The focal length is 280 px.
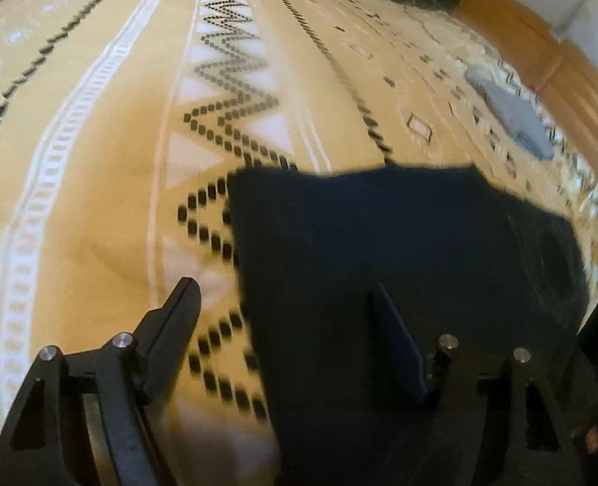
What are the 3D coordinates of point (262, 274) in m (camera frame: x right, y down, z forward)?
(-0.016, 0.014, 0.124)

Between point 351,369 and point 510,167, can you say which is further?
point 510,167

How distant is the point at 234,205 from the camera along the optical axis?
5.50 inches

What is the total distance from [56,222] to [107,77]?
138mm

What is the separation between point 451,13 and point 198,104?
184.3 cm

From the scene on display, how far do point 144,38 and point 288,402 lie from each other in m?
0.320

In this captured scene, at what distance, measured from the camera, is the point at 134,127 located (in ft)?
0.465

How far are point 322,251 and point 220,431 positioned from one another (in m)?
0.096

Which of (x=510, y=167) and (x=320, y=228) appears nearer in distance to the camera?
(x=320, y=228)

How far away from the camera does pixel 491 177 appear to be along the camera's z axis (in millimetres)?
338

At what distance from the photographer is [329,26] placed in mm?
400

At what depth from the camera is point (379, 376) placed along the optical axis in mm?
112

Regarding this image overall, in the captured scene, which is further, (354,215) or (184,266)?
(354,215)

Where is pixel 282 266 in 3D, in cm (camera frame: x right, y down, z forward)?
(-0.7, 1.1, 12.9)

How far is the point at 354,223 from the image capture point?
0.158 m

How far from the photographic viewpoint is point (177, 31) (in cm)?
21.9

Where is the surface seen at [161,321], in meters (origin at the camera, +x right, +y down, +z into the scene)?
(-0.044, 0.027, 0.082)

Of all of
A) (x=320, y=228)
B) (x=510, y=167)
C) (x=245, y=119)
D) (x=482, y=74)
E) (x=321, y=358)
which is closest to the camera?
(x=321, y=358)

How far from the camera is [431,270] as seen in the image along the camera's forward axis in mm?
159

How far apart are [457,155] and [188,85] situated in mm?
322

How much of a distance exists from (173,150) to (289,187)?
0.236ft

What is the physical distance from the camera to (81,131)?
0.410ft

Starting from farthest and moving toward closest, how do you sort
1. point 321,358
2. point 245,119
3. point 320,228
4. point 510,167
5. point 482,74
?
point 482,74
point 510,167
point 245,119
point 320,228
point 321,358
